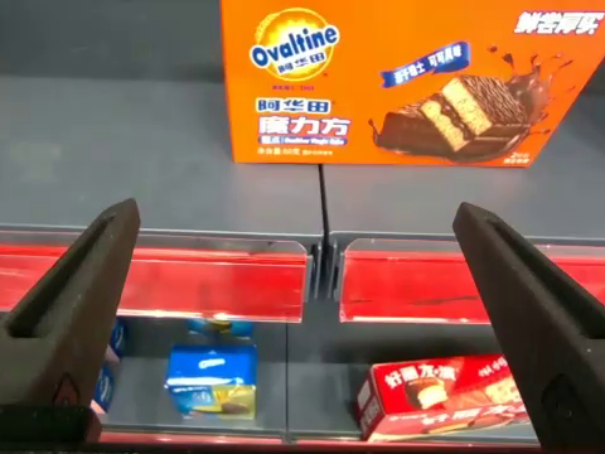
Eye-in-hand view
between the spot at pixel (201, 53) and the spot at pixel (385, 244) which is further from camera The spot at pixel (201, 53)
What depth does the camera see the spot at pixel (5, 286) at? 21.2 cm
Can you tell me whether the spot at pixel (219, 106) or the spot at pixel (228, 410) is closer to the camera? The spot at pixel (219, 106)
